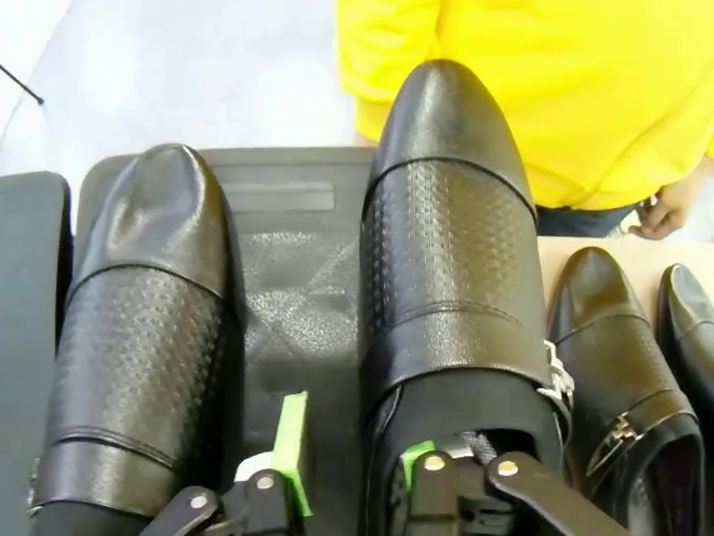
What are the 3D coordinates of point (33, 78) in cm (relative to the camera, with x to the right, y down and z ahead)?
(-132.4, -79.7, 141.6)

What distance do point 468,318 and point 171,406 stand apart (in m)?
0.10

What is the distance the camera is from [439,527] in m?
0.08

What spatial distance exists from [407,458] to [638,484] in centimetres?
21.0

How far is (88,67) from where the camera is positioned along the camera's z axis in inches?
56.84

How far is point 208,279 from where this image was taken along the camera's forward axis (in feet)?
0.56

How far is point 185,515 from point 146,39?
74.43 inches

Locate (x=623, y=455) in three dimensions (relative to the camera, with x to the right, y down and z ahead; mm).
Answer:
(160, 110, 223)

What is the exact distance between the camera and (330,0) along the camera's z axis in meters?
1.65

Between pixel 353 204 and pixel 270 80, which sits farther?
pixel 270 80

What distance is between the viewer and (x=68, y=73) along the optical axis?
1429 millimetres

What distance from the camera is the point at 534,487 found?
0.295ft

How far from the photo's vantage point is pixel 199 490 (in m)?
0.10

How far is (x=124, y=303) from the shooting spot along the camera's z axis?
15.6cm

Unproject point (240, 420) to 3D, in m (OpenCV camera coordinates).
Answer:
(-0.051, 0.067, 0.189)

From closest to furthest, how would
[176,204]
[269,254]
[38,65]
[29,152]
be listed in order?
[176,204] → [269,254] → [29,152] → [38,65]

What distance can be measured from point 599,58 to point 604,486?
1.005 ft

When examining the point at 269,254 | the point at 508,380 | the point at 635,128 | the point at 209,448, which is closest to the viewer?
the point at 508,380

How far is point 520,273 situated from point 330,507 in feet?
0.45

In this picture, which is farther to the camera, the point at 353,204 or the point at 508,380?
the point at 353,204

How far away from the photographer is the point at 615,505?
212 millimetres

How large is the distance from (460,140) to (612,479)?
214 millimetres

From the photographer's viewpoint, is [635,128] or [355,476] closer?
[355,476]
